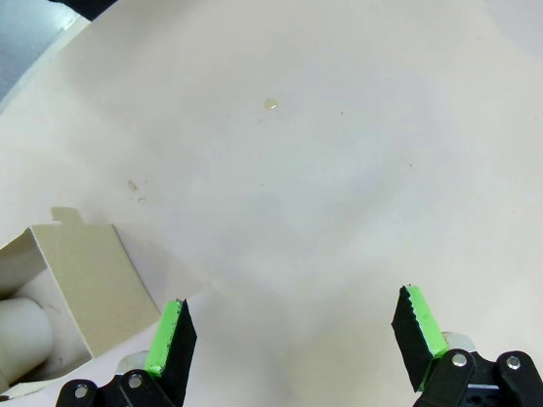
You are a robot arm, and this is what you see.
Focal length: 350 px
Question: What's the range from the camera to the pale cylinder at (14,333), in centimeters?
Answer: 21.2 cm

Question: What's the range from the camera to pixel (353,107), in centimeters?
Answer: 23.7 cm

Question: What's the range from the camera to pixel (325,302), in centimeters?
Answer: 22.9 cm

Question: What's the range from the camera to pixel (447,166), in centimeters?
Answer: 22.5 cm

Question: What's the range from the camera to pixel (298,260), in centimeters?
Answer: 23.4 cm

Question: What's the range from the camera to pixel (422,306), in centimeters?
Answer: 11.4 cm

